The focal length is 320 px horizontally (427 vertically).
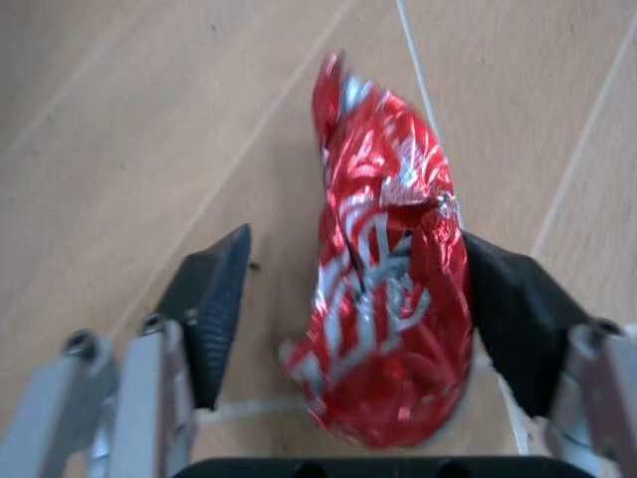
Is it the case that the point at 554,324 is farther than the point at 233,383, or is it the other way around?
the point at 233,383

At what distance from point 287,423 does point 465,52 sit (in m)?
0.18

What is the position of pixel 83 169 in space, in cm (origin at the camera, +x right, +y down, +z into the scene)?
(-14.7, -3.4, 20.0)

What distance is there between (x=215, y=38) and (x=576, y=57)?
0.22 meters

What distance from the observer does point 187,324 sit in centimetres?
8.6

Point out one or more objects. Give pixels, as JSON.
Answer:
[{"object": "crumpled red foil wrapper", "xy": [383, 290]}]

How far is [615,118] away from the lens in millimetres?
161

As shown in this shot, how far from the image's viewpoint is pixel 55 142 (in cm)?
21.1

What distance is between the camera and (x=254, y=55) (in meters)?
0.21

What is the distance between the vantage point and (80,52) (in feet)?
0.78

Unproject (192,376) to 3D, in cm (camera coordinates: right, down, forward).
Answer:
(-3.5, 2.9, 9.0)

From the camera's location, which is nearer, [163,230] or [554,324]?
[554,324]

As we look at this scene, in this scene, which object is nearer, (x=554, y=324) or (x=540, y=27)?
(x=554, y=324)

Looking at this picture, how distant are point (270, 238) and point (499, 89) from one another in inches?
5.47

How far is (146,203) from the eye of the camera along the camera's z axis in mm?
186

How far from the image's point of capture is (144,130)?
8.03 inches

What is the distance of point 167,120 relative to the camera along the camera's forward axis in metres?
0.20

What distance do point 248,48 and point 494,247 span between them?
178 millimetres
